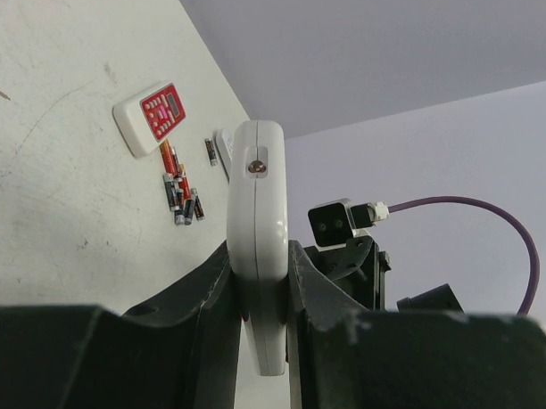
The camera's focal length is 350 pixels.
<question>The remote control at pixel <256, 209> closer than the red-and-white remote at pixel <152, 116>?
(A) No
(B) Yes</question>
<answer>B</answer>
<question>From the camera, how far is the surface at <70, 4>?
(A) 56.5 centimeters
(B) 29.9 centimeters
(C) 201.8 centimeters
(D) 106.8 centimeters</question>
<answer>B</answer>
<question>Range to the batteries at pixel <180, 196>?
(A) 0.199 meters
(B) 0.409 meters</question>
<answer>B</answer>
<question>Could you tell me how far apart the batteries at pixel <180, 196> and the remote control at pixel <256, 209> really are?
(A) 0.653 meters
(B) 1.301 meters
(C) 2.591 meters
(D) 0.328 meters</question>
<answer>D</answer>
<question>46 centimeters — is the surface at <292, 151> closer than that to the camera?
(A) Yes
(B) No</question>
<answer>B</answer>
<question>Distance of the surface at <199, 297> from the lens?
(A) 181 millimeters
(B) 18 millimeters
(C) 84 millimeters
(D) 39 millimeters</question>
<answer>C</answer>
